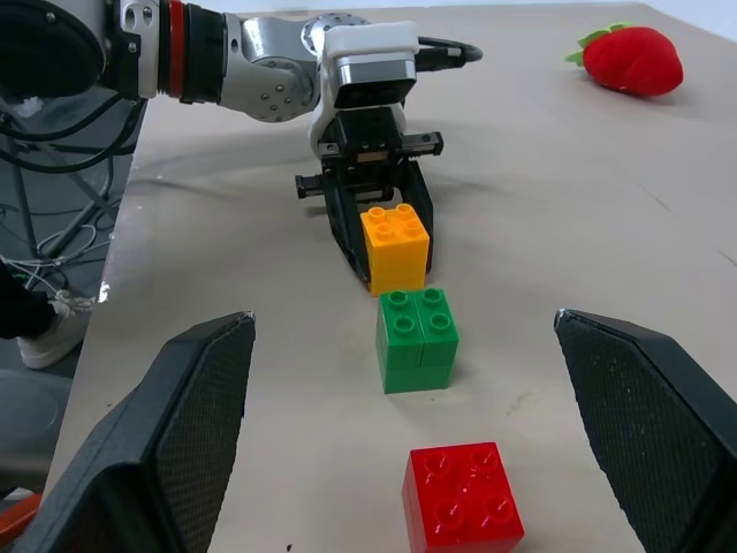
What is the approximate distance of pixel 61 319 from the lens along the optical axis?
3.566ft

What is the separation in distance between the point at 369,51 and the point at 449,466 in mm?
191

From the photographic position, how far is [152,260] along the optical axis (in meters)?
0.272

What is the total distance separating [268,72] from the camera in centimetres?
28.8

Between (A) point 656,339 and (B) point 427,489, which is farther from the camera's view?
(B) point 427,489

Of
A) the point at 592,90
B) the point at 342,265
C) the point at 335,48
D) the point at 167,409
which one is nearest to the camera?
the point at 167,409

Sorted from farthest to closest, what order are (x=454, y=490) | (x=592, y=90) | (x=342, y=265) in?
(x=592, y=90) → (x=342, y=265) → (x=454, y=490)

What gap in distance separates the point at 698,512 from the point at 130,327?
0.786ft

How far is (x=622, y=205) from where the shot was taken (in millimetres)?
320

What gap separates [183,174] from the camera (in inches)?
13.49

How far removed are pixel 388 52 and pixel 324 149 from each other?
6.9cm

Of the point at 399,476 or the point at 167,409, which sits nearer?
the point at 167,409

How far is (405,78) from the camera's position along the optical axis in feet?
0.747

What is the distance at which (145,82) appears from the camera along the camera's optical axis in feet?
0.904

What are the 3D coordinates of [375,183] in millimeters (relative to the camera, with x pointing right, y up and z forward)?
(9, 59, 288)

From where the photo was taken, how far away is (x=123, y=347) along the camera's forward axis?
8.87 inches

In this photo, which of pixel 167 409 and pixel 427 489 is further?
pixel 427 489

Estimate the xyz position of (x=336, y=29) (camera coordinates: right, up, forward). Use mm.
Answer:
(-12, 122, 222)

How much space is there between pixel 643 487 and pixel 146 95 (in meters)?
0.315

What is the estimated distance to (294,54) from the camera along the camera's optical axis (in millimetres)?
288

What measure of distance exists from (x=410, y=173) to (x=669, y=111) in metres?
0.328

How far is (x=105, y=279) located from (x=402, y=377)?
18.1cm

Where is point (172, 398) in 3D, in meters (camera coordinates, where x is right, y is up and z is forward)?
(-0.027, -0.017, 0.064)
